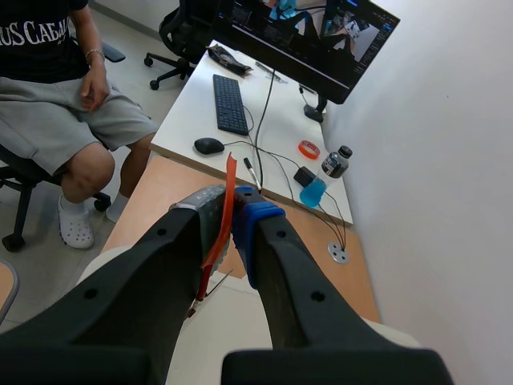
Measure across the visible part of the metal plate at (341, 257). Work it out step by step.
Actual span ≈ 7.3 cm
Opposite edges: (328, 246), (348, 260)
Apparent span = √((348 − 328)² + (260 − 246)²) = 24 px
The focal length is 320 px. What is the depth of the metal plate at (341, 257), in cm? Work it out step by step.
Distance = focal length × actual span ÷ apparent span = 320 × 7.3 ÷ 24 = 97.3 cm
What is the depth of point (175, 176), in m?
0.85
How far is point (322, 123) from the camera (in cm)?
156.8
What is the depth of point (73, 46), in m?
0.99
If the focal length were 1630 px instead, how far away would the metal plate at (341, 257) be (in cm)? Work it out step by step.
Distance = focal length × actual span ÷ apparent span = 1630 × 7.3 ÷ 24 = 495.8 cm
